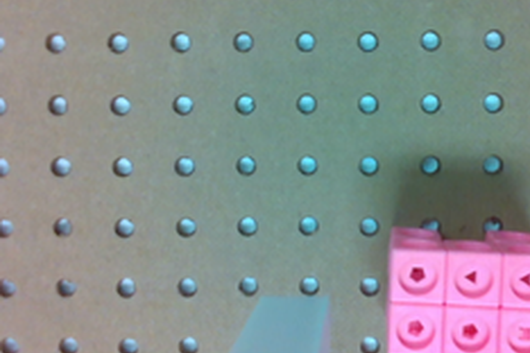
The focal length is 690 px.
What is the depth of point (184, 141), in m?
0.28
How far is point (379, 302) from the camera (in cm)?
28.9
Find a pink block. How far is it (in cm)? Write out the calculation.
Pixel: (472, 326)
Edges: (446, 332), (498, 335)
Apparent span = √((498 - 446)² + (335 - 332)²) = 52 px
True span ≈ 1.8 cm
Distance = focal length · true span / apparent span = 690 · 1.8 / 52 = 23.9 cm
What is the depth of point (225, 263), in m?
0.29
